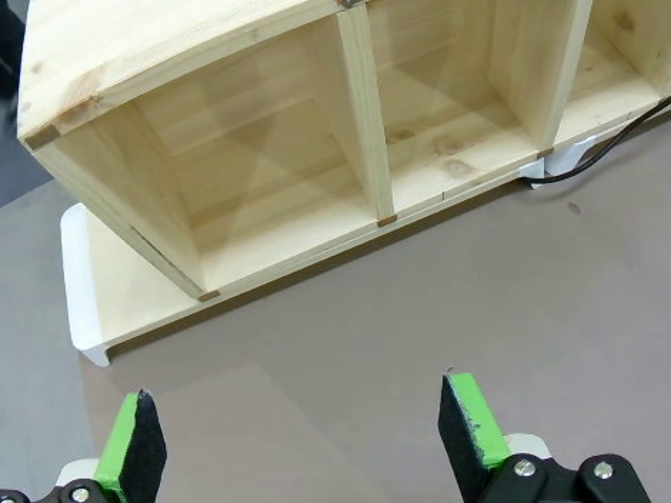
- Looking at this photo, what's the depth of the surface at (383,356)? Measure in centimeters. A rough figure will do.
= 51
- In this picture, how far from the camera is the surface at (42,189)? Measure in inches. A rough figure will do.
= 50
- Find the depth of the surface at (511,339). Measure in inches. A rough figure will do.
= 20
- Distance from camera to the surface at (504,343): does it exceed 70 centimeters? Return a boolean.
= False
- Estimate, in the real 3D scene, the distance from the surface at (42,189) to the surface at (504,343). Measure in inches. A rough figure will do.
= 51
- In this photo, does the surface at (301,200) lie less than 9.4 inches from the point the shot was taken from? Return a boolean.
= False
